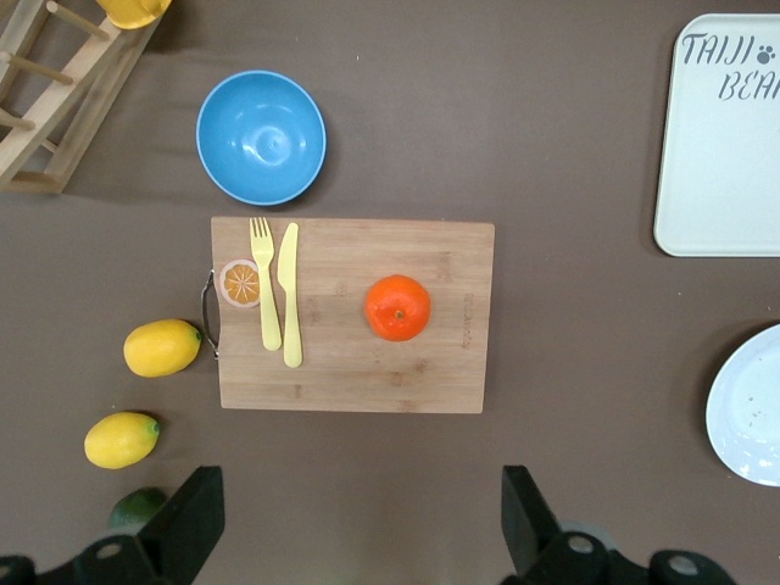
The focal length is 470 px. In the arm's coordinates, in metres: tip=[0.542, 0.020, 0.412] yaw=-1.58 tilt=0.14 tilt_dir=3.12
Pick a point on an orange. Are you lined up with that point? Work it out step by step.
Orange: at (396, 307)
Where the gripper would land: (385, 271)
Gap right in the image: about 0.012 m
Gap up in the image: about -0.030 m
Image right, in the arm's axes = (cos(yaw), sin(yaw)) = (cos(-1.58), sin(-1.58)) = (-0.009, -1.000)
Image up, in the arm's axes = (-sin(yaw), cos(yaw)) = (1.000, -0.009)
Move = gap right * image right + gap up * image up = 0.012 * (-0.009, -1.000) + (-0.030) * (1.000, -0.009) = (-0.030, -0.012) m
Target = tip + move = (0.542, 0.020) + (-0.030, -0.012) = (0.512, 0.008) m
Distance to move = sqrt((-0.030)^2 + (-0.012)^2) = 0.032 m
Lined up (within 0.02 m)? 0.032 >= 0.02, so no
